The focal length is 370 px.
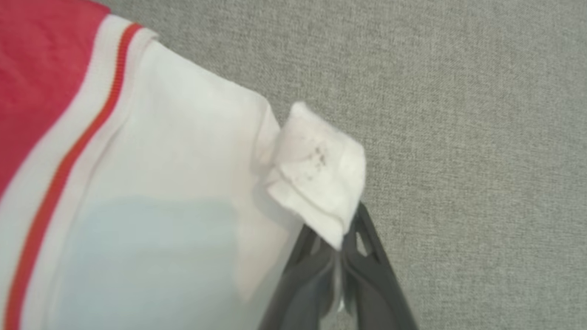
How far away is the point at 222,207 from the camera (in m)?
0.13

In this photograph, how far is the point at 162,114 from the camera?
0.12m

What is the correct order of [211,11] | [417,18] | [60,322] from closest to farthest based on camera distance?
[60,322]
[211,11]
[417,18]

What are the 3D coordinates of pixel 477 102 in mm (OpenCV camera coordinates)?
(88, -30, 167)

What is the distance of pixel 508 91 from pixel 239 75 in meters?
0.13

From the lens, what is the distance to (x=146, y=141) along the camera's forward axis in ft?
0.40

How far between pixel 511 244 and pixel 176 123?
0.15m

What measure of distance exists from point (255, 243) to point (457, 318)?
9.6 centimetres

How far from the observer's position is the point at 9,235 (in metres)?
0.11

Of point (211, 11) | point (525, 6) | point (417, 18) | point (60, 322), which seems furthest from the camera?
point (525, 6)

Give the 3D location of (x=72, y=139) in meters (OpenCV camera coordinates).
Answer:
(-0.068, -0.008, 0.116)

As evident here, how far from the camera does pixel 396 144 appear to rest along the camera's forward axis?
0.15 m

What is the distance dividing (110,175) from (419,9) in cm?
14.8

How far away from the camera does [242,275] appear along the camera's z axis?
0.410 feet

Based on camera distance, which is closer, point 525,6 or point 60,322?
point 60,322

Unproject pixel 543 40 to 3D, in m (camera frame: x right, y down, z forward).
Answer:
(0.137, -0.069, 0.187)

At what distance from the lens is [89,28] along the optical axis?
0.12 meters

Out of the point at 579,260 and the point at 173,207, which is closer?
the point at 173,207

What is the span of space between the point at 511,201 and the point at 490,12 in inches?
3.83

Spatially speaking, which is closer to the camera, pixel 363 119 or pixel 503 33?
pixel 363 119

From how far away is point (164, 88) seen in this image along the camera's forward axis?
12.6 cm

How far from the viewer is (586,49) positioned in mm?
199

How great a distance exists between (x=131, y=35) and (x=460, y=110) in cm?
13.8
